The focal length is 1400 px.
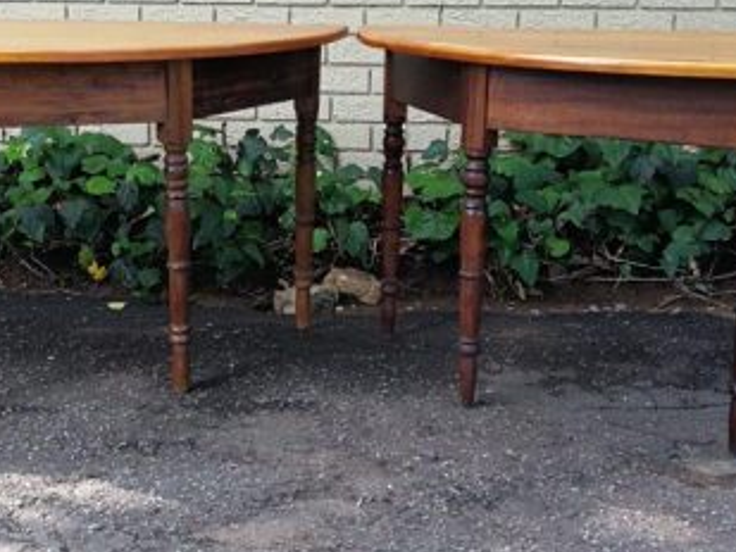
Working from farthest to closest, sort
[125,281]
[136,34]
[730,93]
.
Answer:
[125,281] → [136,34] → [730,93]

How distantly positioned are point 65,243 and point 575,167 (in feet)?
5.27

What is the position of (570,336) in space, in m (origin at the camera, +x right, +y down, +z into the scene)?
(0.56, 0.17, 3.87)

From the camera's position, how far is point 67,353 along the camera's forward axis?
365cm

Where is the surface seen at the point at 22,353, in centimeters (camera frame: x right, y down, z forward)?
(-90, 20, 364)

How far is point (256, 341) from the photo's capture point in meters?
3.79

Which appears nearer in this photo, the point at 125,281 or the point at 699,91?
the point at 699,91

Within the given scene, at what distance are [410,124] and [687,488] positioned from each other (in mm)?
2107

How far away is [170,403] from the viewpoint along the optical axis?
3.28 metres

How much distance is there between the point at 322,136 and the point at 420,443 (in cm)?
166

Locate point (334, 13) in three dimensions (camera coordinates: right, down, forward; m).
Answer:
(-0.11, -0.86, 4.54)

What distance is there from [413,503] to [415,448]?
298mm

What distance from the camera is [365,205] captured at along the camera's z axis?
442 centimetres

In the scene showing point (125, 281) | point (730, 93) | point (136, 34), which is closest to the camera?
point (730, 93)

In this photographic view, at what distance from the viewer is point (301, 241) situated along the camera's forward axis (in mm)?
3866

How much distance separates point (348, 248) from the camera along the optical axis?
4.23m

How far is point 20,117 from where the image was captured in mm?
2901

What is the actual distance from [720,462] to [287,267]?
67.7 inches

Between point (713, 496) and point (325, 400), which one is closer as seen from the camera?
point (713, 496)

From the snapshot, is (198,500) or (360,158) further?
(360,158)

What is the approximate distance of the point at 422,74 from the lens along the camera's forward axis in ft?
11.0

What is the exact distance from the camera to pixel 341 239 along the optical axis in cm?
424

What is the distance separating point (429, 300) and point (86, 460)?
1571 mm
